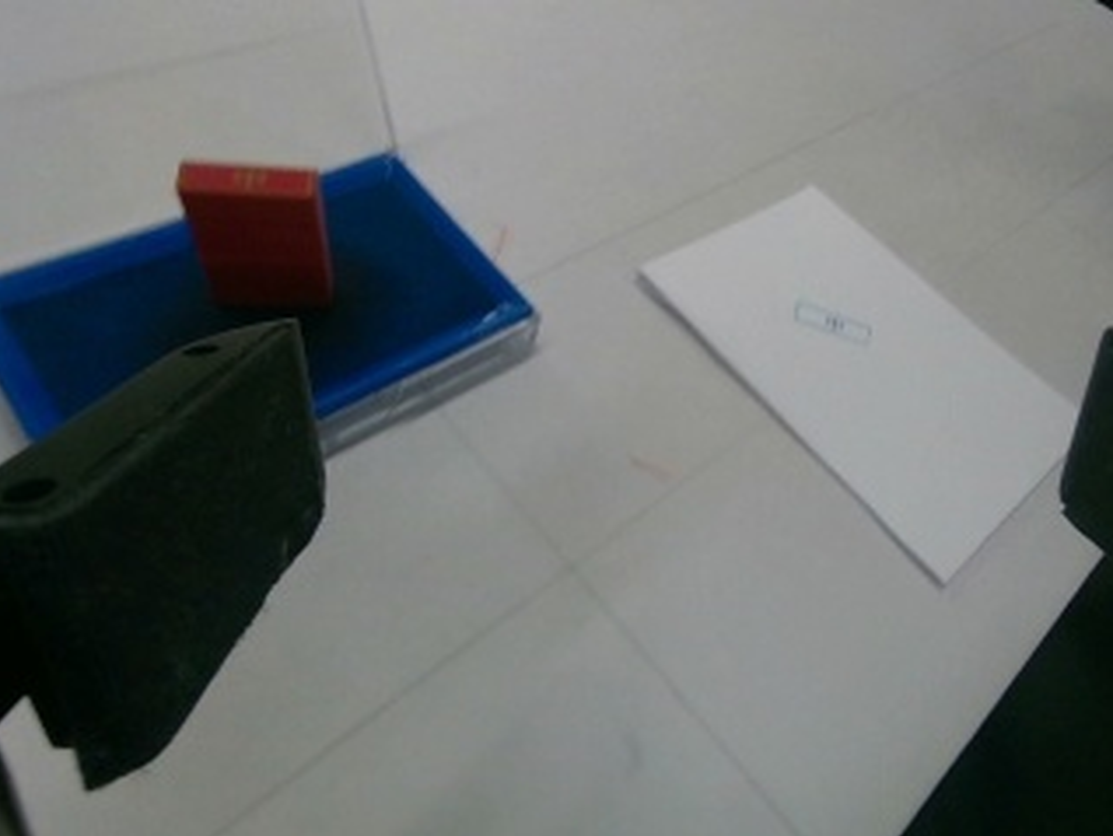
[request] Suppose the arm on whichever side of the frame is closer handles the red block located at (257, 236). Is that the left-side arm?
[reply] yes
[request] If this photo were rotated 180 degrees, would the red block located at (257, 236) end up right of centre?
[reply] yes
